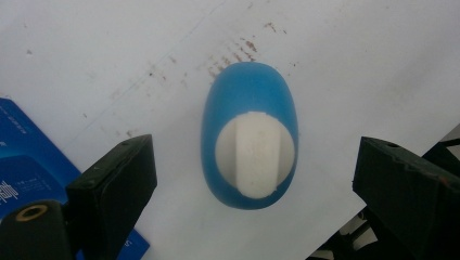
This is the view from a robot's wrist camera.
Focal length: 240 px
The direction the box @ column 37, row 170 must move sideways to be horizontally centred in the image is right.
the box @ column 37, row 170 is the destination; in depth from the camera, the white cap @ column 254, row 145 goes farther
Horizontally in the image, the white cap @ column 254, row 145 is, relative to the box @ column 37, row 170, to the right.
